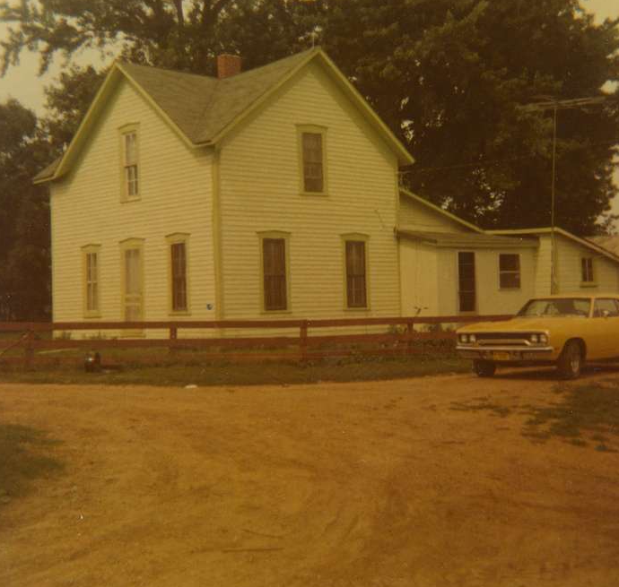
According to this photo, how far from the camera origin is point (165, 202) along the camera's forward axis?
26023 mm

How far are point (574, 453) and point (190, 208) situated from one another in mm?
16648

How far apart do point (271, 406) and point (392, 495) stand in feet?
17.1

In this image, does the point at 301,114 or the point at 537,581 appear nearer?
the point at 537,581

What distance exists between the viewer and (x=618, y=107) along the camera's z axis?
140ft

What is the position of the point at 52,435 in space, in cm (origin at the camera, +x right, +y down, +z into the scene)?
(-292, 162, 1077)

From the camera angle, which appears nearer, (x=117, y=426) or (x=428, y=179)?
(x=117, y=426)

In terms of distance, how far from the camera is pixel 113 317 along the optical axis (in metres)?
27.5

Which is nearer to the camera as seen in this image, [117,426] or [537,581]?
[537,581]

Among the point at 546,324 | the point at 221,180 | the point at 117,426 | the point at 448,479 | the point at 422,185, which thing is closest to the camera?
the point at 448,479

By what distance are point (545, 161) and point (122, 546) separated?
3764cm

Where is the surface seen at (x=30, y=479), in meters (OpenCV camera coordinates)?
(-2.56, 1.72, 8.71)

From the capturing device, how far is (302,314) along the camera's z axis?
26.2 m

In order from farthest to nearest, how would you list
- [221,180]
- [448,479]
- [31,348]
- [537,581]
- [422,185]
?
[422,185], [221,180], [31,348], [448,479], [537,581]

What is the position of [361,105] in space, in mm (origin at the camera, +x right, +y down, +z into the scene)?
(1507, -5505, 27709)

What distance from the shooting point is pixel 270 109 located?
1020 inches

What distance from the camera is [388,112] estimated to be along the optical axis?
40.4 metres

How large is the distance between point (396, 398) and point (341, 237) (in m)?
13.2

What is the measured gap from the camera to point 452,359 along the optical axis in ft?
68.7

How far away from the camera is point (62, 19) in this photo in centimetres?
4120

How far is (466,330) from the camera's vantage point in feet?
56.8

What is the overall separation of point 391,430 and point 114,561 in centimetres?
539

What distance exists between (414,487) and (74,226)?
2242 centimetres
